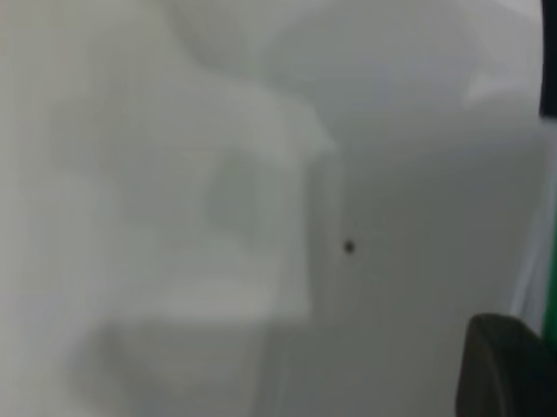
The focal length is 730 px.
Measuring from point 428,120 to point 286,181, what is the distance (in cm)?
5.9

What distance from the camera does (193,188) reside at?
25.8 centimetres

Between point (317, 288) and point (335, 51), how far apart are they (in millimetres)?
91

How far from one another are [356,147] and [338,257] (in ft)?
0.14

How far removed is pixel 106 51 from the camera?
0.876 feet

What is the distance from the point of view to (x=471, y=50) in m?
0.29

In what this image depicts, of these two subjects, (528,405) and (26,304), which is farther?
(26,304)

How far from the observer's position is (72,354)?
244 millimetres

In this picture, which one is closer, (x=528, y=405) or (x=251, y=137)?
(x=528, y=405)

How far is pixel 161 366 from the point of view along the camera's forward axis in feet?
0.81

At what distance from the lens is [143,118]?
0.26m

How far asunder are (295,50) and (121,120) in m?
0.07

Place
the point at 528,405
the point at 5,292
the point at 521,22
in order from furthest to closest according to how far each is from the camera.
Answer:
the point at 521,22 → the point at 5,292 → the point at 528,405

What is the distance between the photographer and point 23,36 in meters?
0.26

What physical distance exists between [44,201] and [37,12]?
2.85 inches

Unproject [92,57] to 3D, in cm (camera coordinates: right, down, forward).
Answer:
(-6.8, -5.5, 26.6)

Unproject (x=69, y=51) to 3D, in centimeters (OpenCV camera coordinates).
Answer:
(-7.6, -5.7, 26.5)

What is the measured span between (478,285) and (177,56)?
138mm

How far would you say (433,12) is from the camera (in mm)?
287

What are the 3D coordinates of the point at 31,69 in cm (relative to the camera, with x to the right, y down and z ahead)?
(-8.9, -5.0, 26.2)

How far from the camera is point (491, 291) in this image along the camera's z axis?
269mm

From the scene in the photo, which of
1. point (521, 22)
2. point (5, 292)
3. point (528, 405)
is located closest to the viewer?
point (528, 405)
